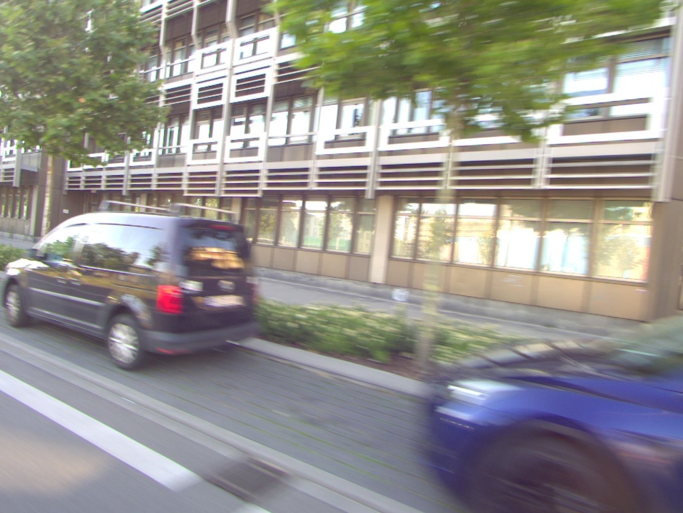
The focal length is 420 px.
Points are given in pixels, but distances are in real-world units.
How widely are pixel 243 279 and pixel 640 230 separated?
10.8 metres

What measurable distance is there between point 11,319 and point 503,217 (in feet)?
39.8

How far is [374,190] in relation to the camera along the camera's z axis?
45.9 feet

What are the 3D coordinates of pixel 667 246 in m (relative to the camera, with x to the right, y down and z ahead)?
(8.02, -0.22, 10.86)

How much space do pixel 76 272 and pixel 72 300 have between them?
1.14ft

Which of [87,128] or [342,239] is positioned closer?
[87,128]

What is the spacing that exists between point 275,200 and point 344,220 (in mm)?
4578

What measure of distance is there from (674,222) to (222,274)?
37.3 feet

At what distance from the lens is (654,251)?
1089 centimetres

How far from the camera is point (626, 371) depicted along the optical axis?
2537 millimetres

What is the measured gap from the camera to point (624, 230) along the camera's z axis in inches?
450

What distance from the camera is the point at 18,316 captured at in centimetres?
584

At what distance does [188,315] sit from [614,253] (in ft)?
36.9

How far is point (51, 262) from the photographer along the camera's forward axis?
5.70m

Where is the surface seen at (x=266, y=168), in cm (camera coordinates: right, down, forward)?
(-300, -335, 1666)

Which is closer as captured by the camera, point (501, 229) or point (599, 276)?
point (599, 276)

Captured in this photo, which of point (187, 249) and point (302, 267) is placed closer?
point (187, 249)

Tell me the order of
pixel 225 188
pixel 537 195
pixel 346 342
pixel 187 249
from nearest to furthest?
pixel 187 249
pixel 346 342
pixel 537 195
pixel 225 188

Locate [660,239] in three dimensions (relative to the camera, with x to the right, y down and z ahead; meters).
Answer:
(7.82, -0.40, 10.84)

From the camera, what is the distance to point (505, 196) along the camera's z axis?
12.9 metres

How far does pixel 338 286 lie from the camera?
51.9ft

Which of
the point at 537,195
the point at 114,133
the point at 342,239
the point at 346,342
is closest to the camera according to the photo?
the point at 346,342

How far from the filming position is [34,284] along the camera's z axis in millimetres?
5652
